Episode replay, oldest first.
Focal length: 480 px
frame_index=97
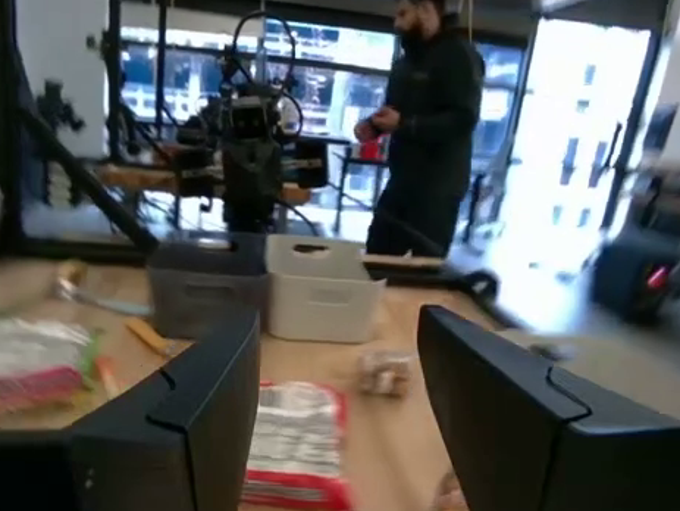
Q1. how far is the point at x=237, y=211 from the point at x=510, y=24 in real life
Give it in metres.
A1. 4.109

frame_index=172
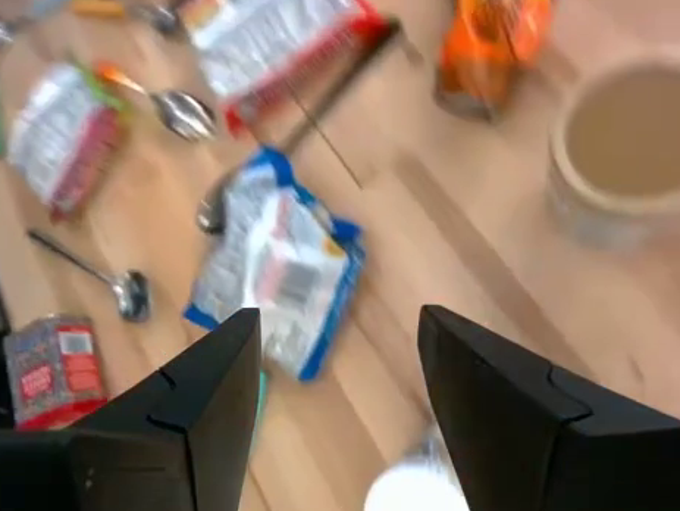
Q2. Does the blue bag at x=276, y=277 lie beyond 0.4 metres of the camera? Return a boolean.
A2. false

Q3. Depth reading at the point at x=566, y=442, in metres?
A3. 0.064

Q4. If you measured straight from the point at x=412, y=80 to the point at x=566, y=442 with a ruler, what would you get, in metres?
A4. 0.300

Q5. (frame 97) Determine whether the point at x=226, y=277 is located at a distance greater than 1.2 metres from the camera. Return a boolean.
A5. false

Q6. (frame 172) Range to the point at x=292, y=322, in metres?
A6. 0.298

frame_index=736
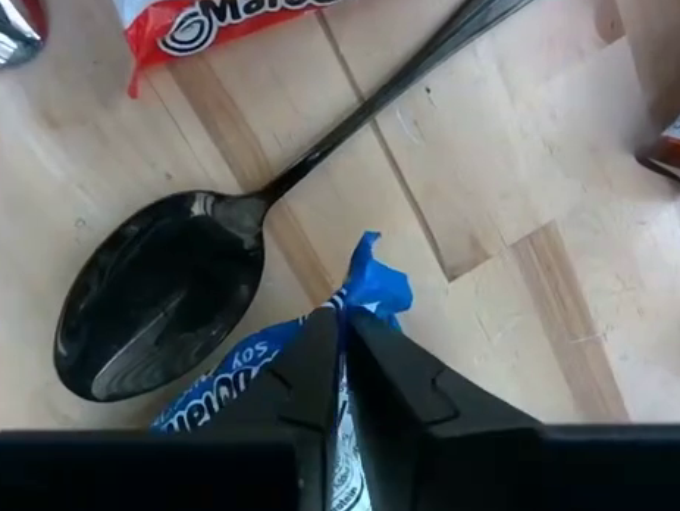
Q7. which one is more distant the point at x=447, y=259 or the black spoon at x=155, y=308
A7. point at x=447, y=259

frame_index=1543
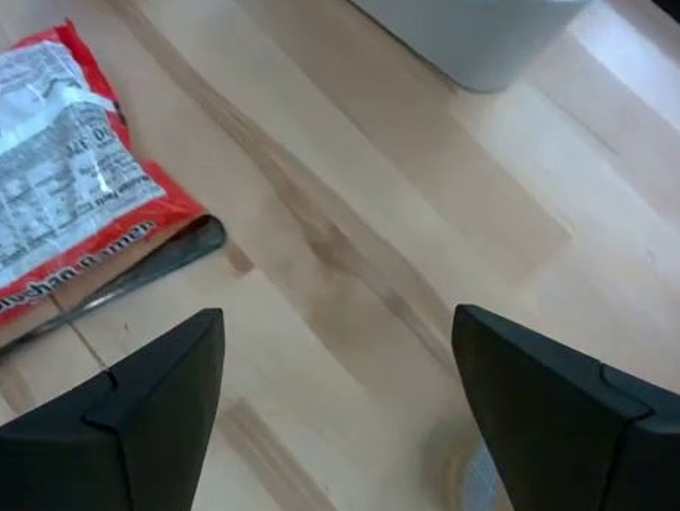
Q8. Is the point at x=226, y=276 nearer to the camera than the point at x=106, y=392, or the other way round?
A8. point at x=106, y=392

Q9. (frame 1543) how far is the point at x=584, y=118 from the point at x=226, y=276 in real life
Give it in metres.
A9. 0.210

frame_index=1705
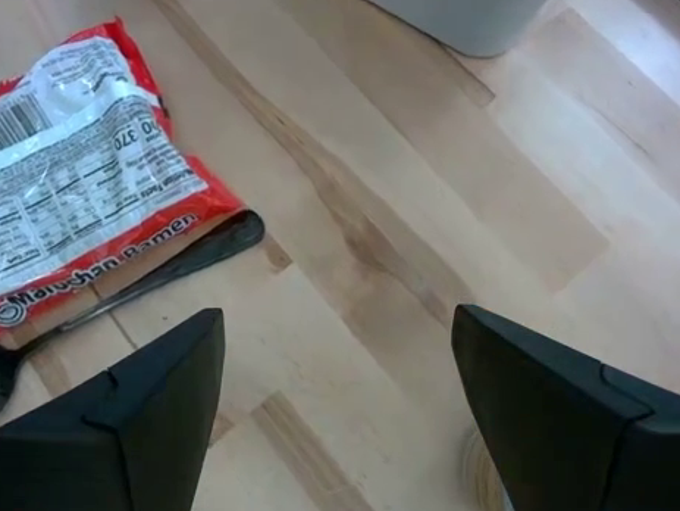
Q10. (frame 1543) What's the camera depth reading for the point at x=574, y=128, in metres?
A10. 0.267

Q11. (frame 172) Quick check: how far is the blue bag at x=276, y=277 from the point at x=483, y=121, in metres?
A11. 0.163

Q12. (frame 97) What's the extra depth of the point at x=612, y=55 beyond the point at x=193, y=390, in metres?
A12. 3.798

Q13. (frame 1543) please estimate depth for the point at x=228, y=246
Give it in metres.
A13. 0.238

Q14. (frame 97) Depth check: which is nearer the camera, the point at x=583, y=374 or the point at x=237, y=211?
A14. point at x=583, y=374

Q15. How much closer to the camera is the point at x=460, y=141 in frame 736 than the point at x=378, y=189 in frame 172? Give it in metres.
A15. 0.172

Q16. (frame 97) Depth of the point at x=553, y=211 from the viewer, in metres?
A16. 4.260

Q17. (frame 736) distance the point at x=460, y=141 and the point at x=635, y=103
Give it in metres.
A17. 0.064

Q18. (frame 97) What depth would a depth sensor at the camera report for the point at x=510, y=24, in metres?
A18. 4.034

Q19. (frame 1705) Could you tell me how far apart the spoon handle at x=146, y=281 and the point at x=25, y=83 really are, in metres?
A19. 0.110

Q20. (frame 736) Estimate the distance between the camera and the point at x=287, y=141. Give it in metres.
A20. 0.143

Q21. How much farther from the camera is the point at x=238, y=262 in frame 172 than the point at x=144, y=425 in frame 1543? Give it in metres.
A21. 0.235

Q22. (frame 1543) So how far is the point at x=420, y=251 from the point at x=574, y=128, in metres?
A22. 0.111

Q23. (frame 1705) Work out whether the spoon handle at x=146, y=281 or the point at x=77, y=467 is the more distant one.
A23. spoon handle at x=146, y=281

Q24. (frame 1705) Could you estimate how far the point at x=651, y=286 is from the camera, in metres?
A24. 0.250

